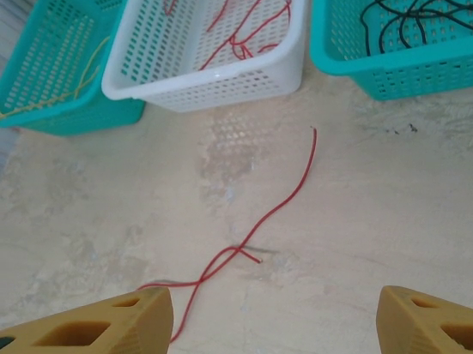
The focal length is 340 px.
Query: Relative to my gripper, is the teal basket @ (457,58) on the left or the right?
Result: Right
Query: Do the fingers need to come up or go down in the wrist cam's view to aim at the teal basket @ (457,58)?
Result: Up
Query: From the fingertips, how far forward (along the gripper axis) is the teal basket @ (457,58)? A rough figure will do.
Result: 19 cm
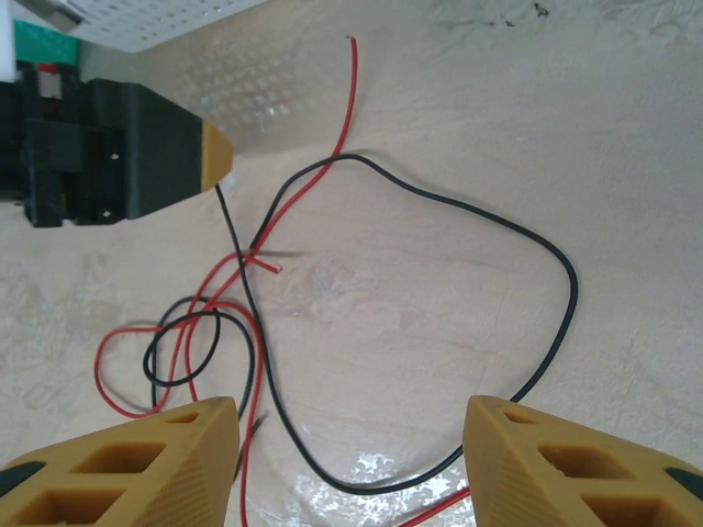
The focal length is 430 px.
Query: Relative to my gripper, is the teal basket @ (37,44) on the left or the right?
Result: Left
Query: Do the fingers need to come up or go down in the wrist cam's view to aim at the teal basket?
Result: Up
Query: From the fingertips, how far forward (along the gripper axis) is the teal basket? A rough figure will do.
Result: 34 cm
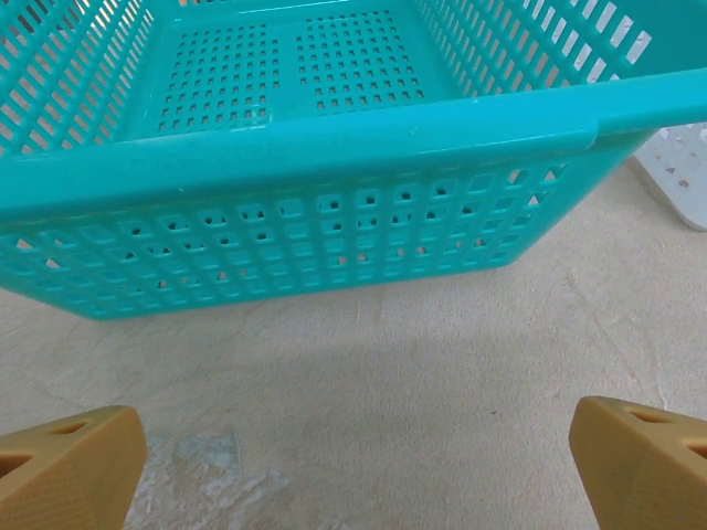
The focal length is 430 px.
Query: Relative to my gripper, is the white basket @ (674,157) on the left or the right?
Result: Right
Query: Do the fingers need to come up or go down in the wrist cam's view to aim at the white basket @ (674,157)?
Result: Up
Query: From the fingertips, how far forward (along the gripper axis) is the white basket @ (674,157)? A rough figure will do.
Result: 15 cm
